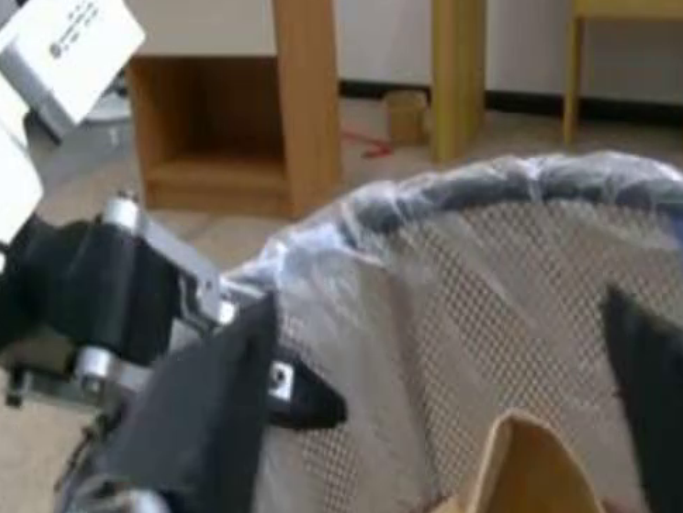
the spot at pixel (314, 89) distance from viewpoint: 157 cm
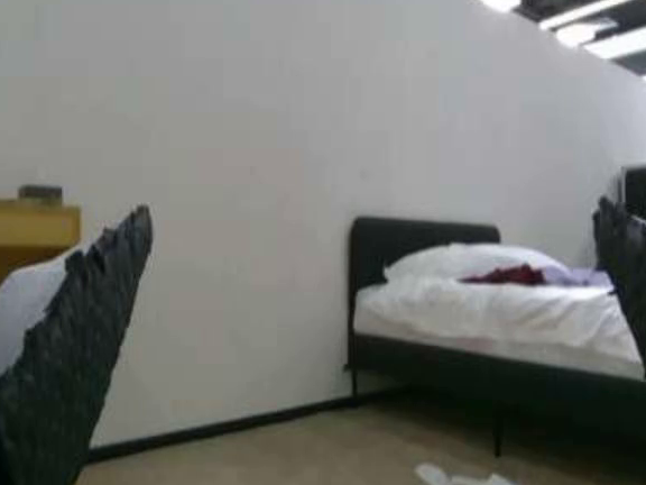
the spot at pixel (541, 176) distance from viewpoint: 428 cm
